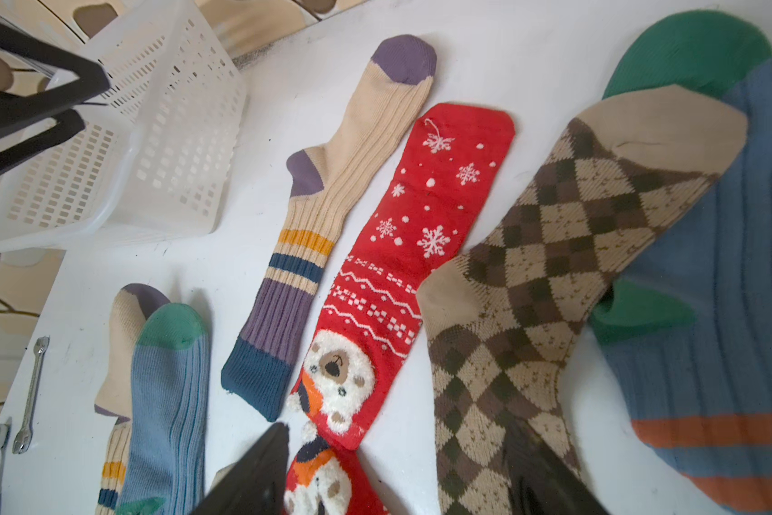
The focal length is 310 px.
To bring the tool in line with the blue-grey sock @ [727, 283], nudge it right.
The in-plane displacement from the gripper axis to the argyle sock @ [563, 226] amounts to 10 centimetres right and 3 centimetres up.
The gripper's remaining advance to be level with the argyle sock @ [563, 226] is 10 centimetres.
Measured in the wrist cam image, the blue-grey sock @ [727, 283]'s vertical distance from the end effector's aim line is 2 centimetres up.
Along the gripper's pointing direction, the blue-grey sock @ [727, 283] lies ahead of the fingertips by 6 centimetres.
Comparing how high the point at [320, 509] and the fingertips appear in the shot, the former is lower.
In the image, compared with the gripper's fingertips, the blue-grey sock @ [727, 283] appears higher.
